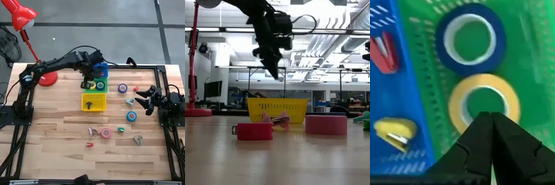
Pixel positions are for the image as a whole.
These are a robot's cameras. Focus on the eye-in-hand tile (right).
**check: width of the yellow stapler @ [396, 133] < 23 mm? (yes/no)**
No.

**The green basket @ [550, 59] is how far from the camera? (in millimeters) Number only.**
200

